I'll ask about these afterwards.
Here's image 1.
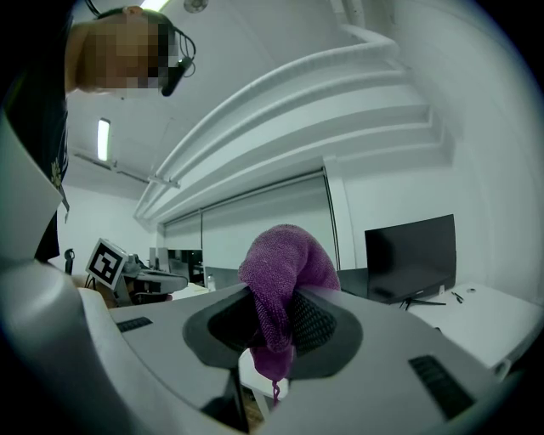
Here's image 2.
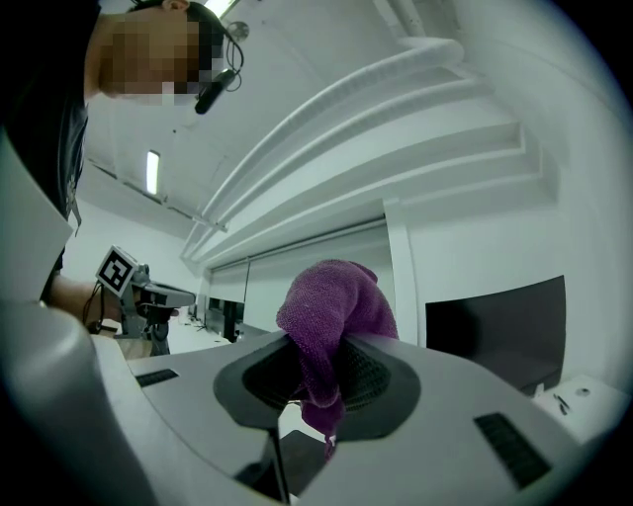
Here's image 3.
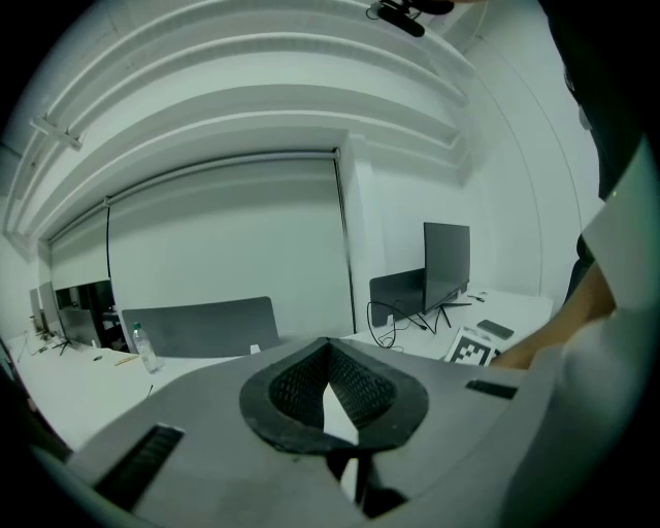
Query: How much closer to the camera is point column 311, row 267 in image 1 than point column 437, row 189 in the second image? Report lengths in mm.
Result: 526 millimeters
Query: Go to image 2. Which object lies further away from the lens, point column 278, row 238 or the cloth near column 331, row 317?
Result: point column 278, row 238
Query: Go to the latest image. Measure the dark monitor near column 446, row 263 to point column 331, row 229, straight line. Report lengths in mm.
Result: 628 millimeters
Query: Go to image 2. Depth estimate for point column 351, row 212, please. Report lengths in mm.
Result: 967 millimeters
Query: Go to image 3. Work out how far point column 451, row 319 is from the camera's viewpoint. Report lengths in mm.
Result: 622 millimeters
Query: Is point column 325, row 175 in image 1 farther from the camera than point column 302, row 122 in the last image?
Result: yes
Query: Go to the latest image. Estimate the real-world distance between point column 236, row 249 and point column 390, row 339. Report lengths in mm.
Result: 885 millimeters
